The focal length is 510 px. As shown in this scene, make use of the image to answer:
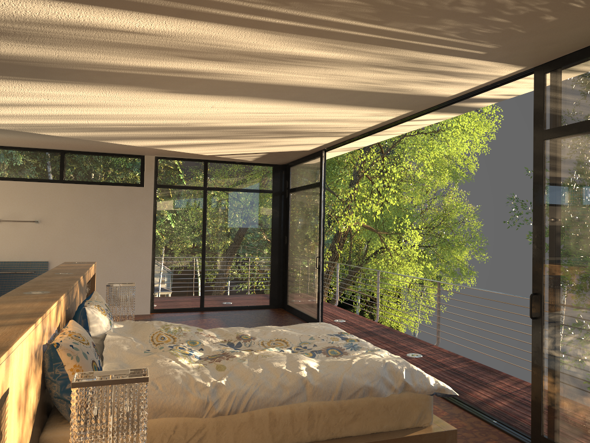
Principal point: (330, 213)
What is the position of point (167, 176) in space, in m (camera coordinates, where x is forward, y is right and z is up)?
(8.18, -2.61, 0.59)

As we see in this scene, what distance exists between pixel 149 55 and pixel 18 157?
6.48 meters

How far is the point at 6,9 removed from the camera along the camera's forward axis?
156 cm

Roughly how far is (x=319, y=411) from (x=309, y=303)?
4.83 meters

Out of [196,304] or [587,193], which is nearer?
[587,193]

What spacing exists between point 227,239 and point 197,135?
4193mm

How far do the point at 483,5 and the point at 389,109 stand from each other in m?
2.33

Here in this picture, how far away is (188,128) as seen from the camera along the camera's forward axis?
13.4 feet

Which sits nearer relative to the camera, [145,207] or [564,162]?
[564,162]

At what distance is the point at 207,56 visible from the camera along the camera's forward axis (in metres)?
2.27

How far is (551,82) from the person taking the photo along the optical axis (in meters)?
3.23

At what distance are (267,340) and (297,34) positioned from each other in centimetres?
226

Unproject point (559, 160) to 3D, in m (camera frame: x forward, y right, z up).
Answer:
(3.16, 1.42, 0.33)

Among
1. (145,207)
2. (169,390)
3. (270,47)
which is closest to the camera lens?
(270,47)

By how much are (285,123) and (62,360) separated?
270cm

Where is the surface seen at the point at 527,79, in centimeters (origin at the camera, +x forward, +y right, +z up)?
(380, 147, 100)

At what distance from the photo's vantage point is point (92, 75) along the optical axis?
2.34m

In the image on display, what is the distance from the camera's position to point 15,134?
3866 millimetres

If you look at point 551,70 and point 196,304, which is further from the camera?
point 196,304

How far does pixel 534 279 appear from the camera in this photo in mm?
3308

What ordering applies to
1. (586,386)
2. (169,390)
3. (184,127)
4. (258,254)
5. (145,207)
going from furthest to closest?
(258,254), (145,207), (184,127), (586,386), (169,390)

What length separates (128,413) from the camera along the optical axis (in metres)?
1.76

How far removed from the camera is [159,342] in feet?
10.5
